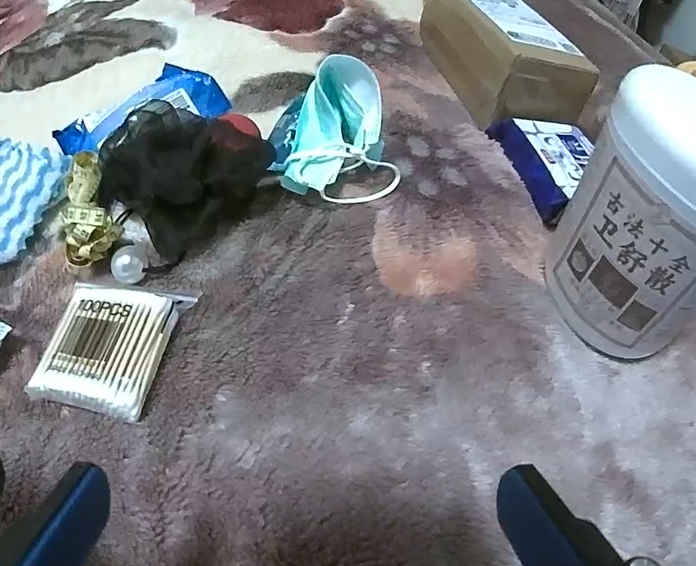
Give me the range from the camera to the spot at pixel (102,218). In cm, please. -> 25.9 cm
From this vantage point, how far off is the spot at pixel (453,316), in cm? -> 25.9 cm
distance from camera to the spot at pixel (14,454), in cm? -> 19.7 cm
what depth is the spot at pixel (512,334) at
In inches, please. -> 10.0 in
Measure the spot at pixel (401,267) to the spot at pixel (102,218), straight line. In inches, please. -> 7.4 in
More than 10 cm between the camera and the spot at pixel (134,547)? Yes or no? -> yes
